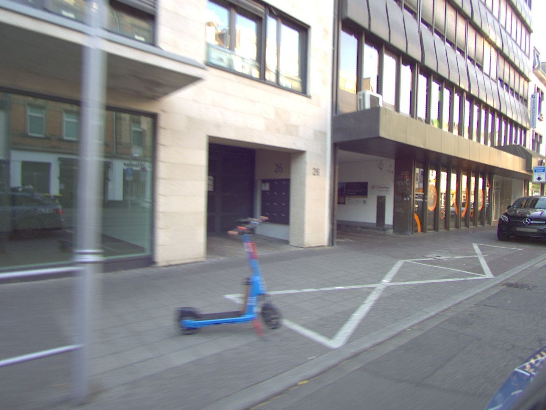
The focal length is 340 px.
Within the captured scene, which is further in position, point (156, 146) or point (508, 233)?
point (508, 233)

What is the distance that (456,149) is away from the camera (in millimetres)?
12399

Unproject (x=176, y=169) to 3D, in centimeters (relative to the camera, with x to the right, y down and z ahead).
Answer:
(-192, -67, 660)

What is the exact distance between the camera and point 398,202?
14065 mm

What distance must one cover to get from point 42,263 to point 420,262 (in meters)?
7.75

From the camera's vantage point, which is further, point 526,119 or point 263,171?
point 526,119

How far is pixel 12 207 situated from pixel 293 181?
8.93 m

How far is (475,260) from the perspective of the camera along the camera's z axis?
8.81 metres

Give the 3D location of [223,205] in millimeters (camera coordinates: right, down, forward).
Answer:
(-1970, 33, 13293)

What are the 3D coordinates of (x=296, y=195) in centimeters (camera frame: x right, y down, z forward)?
(64, -26, 963)

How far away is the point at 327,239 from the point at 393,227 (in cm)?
527

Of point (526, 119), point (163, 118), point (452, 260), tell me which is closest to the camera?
point (163, 118)

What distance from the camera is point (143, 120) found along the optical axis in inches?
245

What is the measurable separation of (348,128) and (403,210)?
5.77 m

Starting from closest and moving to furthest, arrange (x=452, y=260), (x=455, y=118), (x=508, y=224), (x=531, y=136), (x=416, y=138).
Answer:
(x=452, y=260) < (x=416, y=138) < (x=508, y=224) < (x=455, y=118) < (x=531, y=136)

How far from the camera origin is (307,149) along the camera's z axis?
30.5ft

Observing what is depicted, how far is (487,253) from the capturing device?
9806 millimetres

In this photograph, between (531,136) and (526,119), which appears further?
(531,136)

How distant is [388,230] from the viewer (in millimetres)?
14142

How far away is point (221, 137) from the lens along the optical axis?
761 centimetres

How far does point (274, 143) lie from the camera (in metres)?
8.47

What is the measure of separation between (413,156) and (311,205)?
6.29 meters

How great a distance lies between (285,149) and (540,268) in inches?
262
